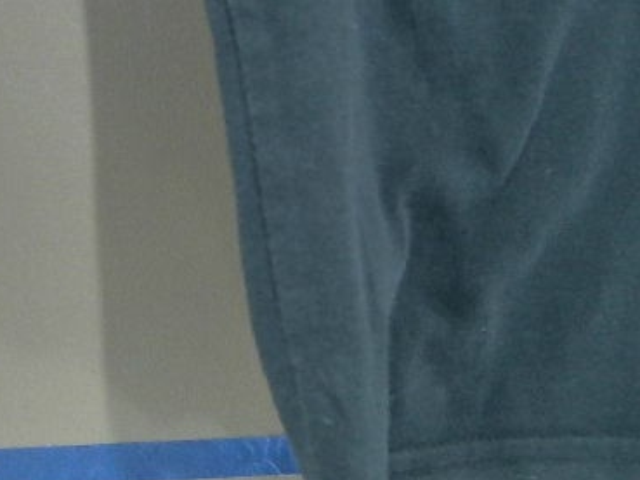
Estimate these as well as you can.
* **the surface at [16, 7] camera distance:** 18.4 cm.
* **the surface at [217, 18] depth from viewpoint:** 16.3 cm.
* **the surface at [118, 0] depth value:** 18.8 cm.
* **sensor-to-surface at [196, 278] distance:** 19.8 cm.
